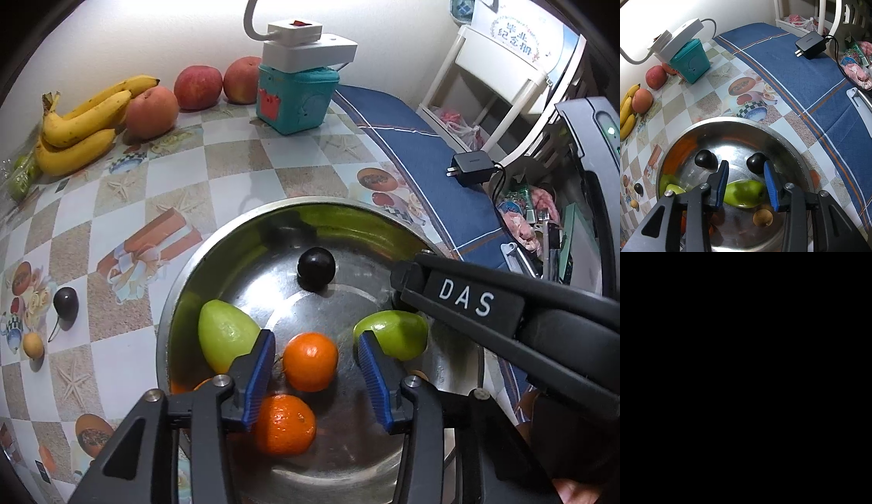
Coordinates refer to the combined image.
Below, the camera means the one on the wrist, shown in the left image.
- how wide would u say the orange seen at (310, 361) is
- 3.1 cm or so.
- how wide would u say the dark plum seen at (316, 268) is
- 2.8 cm or so.
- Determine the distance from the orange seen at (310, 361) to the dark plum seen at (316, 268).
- Looks like 6.9 cm.
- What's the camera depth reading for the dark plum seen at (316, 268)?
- It's about 16.8 cm away.
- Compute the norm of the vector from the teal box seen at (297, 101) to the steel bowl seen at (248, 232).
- 17.3 cm
